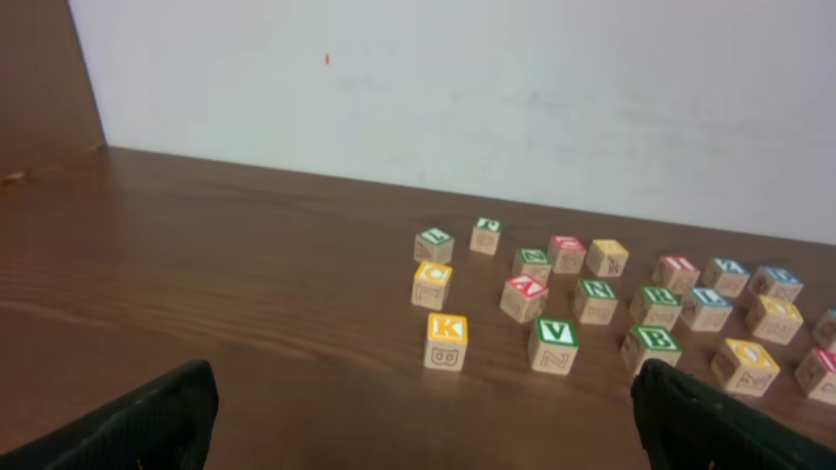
Q: If the yellow block @ 446,325 is towed to the right on screen, is it being pulled toward the small wooden cube @ 745,366?
A: yes
Q: In a sideways sweep starting at the far right edge of the camera view, does the gripper line up with the small wooden cube @ 745,366 before or after its current spot?
A: before
